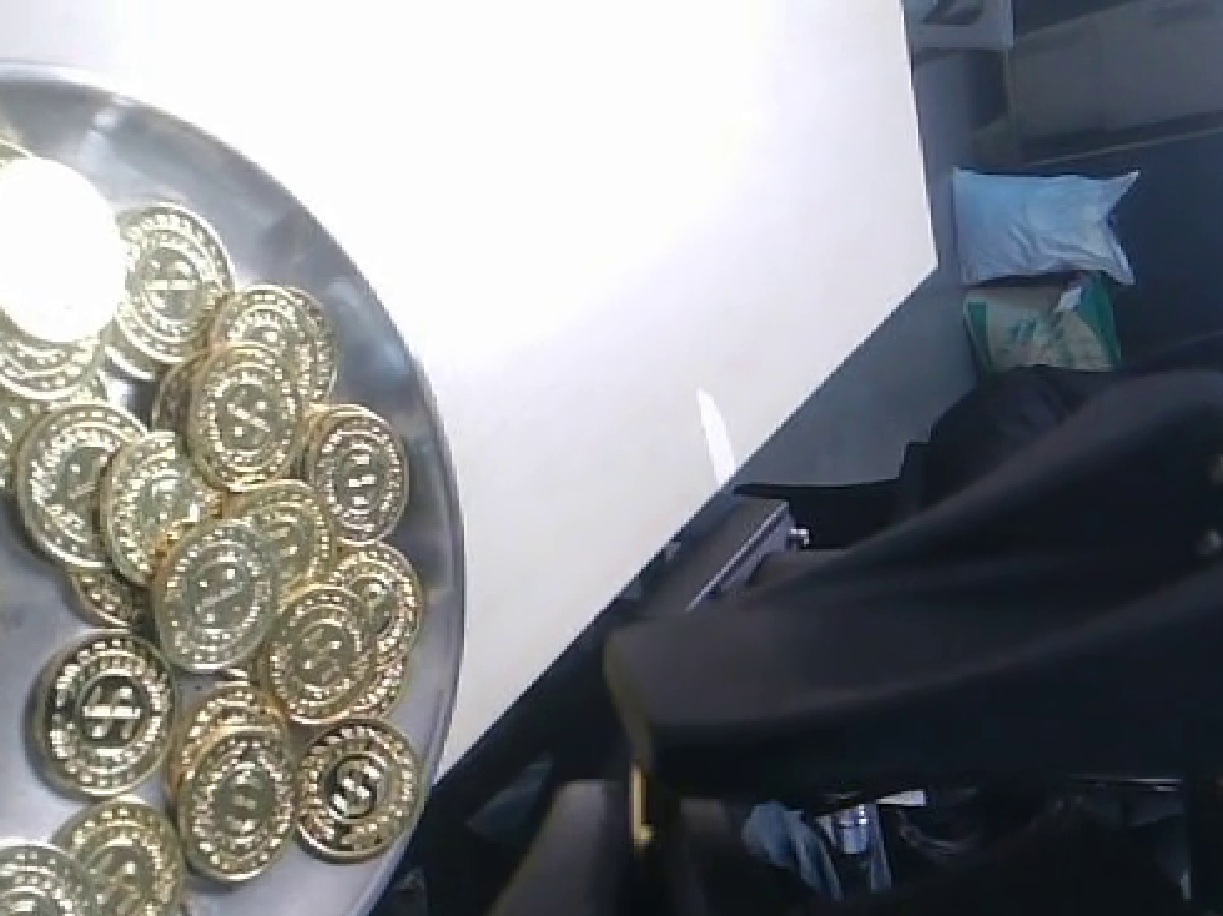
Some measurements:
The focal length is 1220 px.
Looking at the gold coin at [355, 772], how wide is it (cm)?
3.1 cm
